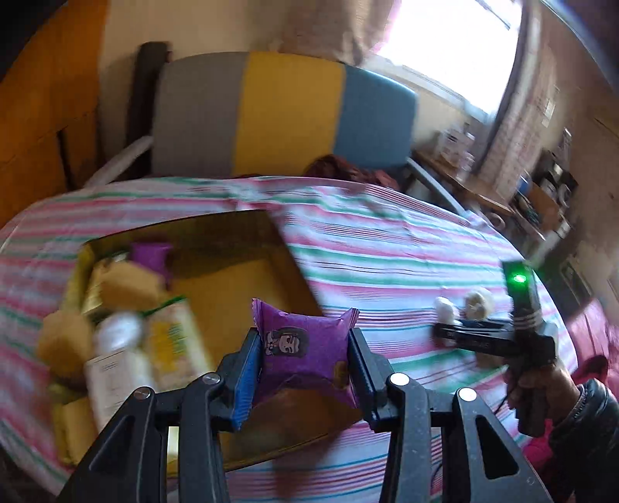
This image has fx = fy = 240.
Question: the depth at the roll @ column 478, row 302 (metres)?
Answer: Looking through the camera, the roll @ column 478, row 302 is about 0.304 metres away.

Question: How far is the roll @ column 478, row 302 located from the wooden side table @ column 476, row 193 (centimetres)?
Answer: The straight-line distance between the roll @ column 478, row 302 and the wooden side table @ column 476, row 193 is 85.7 centimetres.

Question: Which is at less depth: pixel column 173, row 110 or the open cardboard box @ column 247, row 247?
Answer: Between pixel column 173, row 110 and the open cardboard box @ column 247, row 247, the one that comes first in depth is the open cardboard box @ column 247, row 247.

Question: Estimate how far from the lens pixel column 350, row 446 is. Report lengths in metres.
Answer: Pixel column 350, row 446 lies at roughly 0.172 metres from the camera.

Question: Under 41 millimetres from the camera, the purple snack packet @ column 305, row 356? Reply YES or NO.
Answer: NO.

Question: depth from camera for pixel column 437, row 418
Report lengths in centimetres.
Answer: The depth of pixel column 437, row 418 is 5.9 centimetres.

